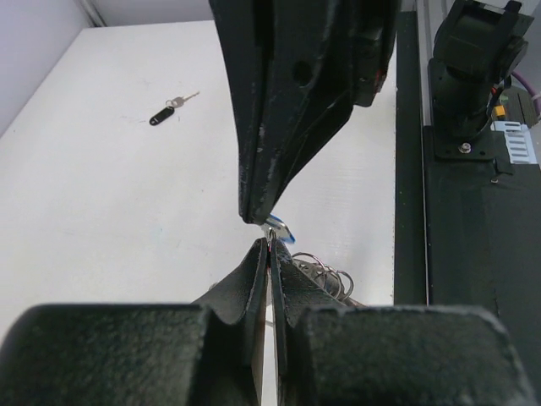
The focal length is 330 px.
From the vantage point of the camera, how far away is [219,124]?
20.91 inches

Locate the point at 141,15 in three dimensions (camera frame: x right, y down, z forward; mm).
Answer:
(-305, -448, 764)

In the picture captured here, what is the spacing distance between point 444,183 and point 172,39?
0.595 metres

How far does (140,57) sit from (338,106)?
63.4 centimetres

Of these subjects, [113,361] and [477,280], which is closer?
[113,361]

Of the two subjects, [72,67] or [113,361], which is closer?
[113,361]

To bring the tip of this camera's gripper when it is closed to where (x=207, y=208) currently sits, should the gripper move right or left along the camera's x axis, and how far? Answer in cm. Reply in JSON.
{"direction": "left", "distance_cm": 8.7}

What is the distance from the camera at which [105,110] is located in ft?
1.973

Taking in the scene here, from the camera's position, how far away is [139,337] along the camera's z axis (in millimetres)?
32

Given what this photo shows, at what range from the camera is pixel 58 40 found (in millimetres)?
715

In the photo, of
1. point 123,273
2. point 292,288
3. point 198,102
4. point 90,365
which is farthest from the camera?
point 198,102

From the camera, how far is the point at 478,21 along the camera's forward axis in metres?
0.340

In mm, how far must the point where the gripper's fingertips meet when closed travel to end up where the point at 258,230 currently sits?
274

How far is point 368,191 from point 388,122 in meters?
0.123

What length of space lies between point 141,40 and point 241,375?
800mm

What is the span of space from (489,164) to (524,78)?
6.51 inches

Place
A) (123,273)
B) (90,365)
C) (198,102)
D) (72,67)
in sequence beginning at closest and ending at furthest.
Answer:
1. (90,365)
2. (123,273)
3. (198,102)
4. (72,67)

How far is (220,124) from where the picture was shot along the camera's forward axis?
0.531 m

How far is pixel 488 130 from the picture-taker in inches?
16.89

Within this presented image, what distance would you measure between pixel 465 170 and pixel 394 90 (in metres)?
0.173

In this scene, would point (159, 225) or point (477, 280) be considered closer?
point (477, 280)

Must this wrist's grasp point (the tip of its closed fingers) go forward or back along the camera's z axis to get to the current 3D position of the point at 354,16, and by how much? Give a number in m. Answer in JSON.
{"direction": "back", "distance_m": 0.030}

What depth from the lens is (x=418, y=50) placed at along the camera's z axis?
1.789 ft

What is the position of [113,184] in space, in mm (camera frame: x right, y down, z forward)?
(-243, -36, 504)

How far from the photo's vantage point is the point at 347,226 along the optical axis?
40.5 centimetres

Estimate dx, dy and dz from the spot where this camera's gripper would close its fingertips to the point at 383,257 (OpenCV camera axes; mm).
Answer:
(128, 39, 229)

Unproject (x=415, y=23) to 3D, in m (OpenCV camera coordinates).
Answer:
(0.255, -0.329, 0.584)
